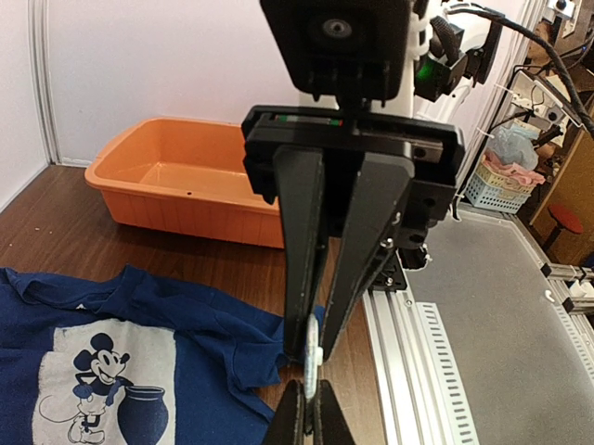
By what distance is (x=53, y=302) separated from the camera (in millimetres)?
313

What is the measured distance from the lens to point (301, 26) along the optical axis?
6.8cm

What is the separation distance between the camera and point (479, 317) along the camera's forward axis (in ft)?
1.523

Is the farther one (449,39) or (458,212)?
(458,212)

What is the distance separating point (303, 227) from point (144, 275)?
354 millimetres

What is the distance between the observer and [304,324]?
4.14 inches

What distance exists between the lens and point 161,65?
0.530 metres

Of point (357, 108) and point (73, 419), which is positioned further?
point (73, 419)

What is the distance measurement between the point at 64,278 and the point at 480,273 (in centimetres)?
72.2

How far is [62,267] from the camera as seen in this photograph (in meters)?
0.376

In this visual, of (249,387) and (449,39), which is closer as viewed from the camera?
(449,39)

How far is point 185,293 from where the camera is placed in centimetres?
38.9

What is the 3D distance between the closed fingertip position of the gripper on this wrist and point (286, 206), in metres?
0.066

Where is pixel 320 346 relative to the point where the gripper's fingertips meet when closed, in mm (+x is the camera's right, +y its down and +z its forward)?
(4, -14, 9)

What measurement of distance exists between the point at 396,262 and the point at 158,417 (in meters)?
0.431

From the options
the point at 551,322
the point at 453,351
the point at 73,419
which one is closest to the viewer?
the point at 73,419

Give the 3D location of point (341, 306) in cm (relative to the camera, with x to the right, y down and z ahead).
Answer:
(1.2, 2.5, 10.4)

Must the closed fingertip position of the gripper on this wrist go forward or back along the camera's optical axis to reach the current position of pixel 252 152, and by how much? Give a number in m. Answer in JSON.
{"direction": "forward", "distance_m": 0.037}

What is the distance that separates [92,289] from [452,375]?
1.654ft

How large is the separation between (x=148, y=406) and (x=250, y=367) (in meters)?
0.126

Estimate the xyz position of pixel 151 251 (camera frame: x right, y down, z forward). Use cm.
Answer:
(-23.8, 3.1, 44.5)

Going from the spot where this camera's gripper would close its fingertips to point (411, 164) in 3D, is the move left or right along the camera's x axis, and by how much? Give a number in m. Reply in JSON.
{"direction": "right", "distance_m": 0.039}

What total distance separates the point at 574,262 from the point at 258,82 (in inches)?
102.29

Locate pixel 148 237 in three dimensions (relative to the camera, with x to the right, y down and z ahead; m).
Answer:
(-0.255, 0.010, 0.467)

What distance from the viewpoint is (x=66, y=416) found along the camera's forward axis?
0.746ft

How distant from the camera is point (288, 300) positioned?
4.20 inches

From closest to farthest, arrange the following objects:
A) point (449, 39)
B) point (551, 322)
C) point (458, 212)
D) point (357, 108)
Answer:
point (357, 108) → point (449, 39) → point (551, 322) → point (458, 212)
